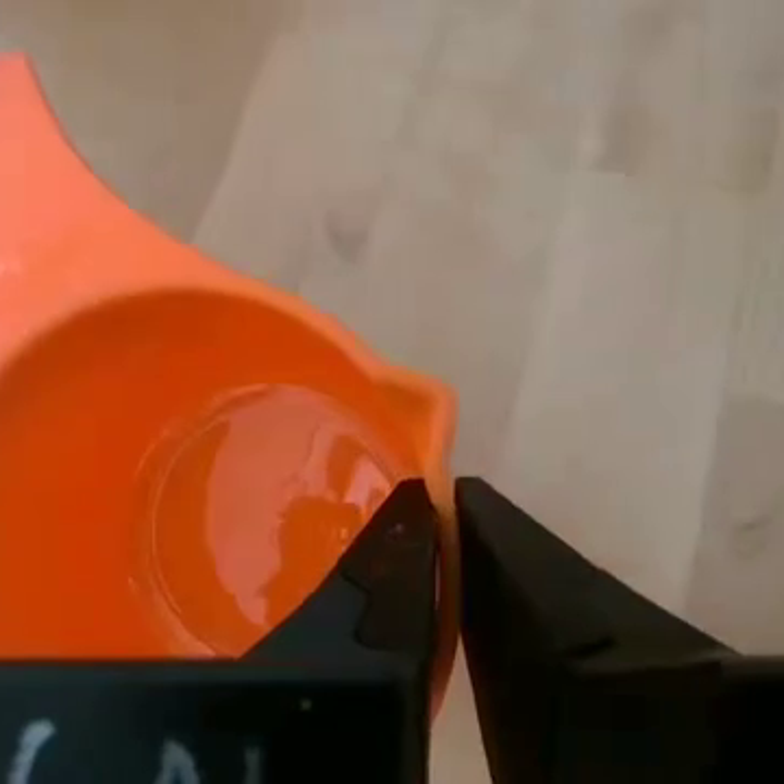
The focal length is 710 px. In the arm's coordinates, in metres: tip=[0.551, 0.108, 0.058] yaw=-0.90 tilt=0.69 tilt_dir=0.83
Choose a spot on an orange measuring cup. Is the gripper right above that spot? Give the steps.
Orange measuring cup: at (131, 456)
Spot straight below the gripper: (454, 558)
Offset right in the image ≈ -0.056 m
Offset up in the image ≈ 0.014 m
Image right, in the arm's axes = (cos(yaw), sin(yaw)) = (cos(-0.90), sin(-0.90)) = (0.622, -0.783)
Image up, in the arm's axes = (-sin(yaw), cos(yaw)) = (0.783, 0.622)
Move = offset right · image right + offset up · image up = -0.056 · (0.622, -0.783) + 0.014 · (0.783, 0.622) = (-0.024, 0.053) m
New position = tip + move = (0.551, 0.108) + (-0.024, 0.053) = (0.527, 0.161) m
Distance to move = √((-0.024)² + 0.053²) = 0.058 m
Lined up (within 0.02 m)? 0.058 ≥ 0.02, so no
